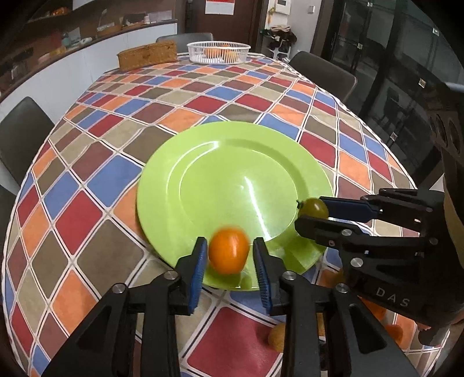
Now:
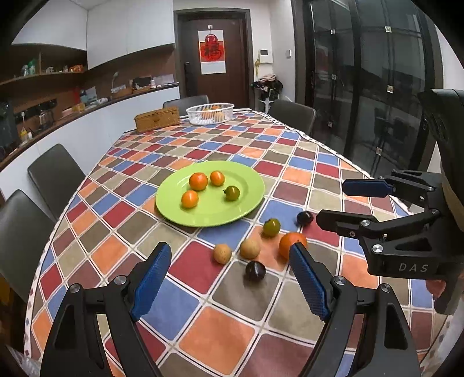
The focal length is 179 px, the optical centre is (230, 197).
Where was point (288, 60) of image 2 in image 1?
[310, 16]
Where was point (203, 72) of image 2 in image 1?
[207, 12]
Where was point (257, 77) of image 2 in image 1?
[269, 25]
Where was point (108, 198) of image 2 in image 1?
[65, 182]
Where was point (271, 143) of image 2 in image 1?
[307, 104]
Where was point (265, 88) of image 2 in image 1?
[277, 38]
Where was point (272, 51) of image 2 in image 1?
[290, 3]
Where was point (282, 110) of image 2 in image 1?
[310, 66]
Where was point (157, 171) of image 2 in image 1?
[141, 130]
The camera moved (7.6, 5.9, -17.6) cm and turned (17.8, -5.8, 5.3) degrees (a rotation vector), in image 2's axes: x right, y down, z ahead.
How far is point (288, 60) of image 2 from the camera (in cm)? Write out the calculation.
In image 1: (310, 16)
Lens distortion: too large to triangulate
Estimated depth ≈ 153.7 cm
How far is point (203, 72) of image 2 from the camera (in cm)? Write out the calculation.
In image 1: (207, 12)
Lens distortion: too large to triangulate
Estimated depth ≈ 193.6 cm
